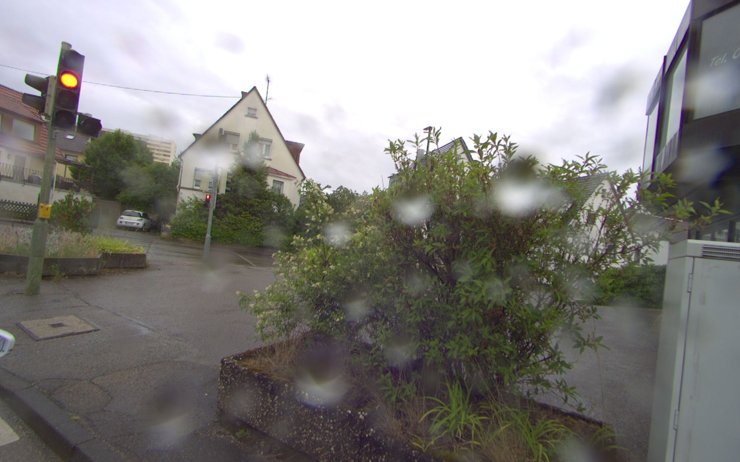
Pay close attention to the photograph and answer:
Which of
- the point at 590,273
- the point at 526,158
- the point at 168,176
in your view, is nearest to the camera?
the point at 526,158

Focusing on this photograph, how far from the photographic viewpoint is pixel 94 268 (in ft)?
23.0

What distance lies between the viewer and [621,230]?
6.98 feet

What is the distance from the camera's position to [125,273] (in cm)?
793

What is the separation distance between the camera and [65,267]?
666 centimetres

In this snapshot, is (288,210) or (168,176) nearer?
(288,210)

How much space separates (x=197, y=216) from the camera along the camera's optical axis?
23.9 meters

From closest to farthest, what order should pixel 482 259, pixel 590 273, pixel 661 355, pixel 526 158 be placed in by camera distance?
pixel 482 259
pixel 526 158
pixel 590 273
pixel 661 355

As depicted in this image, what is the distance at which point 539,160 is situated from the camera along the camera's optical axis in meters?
2.25

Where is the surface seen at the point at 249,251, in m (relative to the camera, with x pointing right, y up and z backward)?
(-7.62, -0.62, -23.70)

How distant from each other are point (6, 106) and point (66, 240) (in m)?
29.9

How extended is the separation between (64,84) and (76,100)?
23cm

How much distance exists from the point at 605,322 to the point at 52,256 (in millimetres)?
8404

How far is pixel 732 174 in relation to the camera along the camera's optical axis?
7.38 m

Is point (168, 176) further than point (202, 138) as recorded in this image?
Yes

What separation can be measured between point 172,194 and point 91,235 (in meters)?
23.2

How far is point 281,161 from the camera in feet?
91.7

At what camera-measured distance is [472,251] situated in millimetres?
2146

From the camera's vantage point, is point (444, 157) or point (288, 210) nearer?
point (444, 157)

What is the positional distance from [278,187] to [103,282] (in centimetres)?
2174

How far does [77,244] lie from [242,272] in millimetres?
4116

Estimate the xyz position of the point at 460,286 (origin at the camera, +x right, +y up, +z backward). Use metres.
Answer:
(0.55, -0.27, -2.36)

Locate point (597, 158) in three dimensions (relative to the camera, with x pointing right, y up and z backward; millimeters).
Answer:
(1524, 537, -2566)
